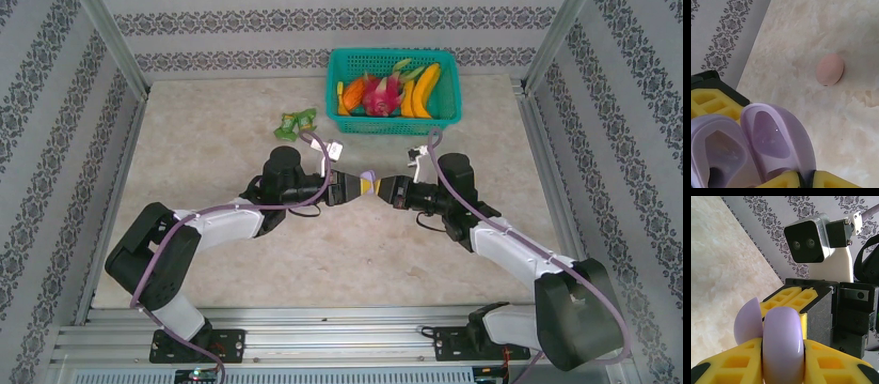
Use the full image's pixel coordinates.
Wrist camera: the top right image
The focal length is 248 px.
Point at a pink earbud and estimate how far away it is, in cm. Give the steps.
Location: (830, 68)
Edges: (820, 83), (840, 56)
Apparent size = √((840 - 820)² + (83 - 56)²) = 34 px
Physical size ≈ 4.9 cm
Depth = focal length × physical size / apparent size = 248 × 4.9 / 34 = 35.7 cm
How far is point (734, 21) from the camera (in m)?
0.745
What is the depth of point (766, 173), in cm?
10.0
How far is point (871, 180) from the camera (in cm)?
26.2
